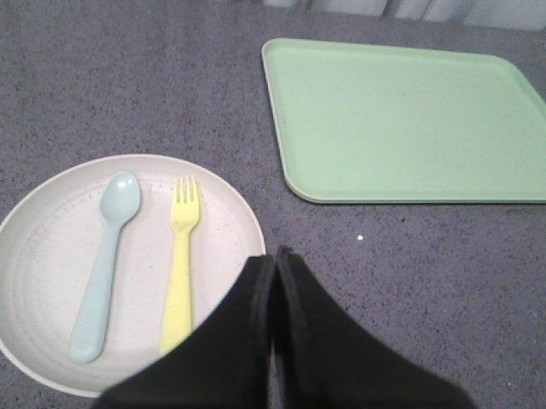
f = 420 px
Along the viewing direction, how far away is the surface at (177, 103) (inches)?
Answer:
18.2 in
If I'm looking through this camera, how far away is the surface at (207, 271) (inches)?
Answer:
13.7 in
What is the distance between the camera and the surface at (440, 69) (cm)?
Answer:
58.9 cm
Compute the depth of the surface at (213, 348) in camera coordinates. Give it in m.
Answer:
0.072 m
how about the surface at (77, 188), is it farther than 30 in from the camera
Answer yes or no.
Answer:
No
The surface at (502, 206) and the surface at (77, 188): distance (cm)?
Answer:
42.1 cm
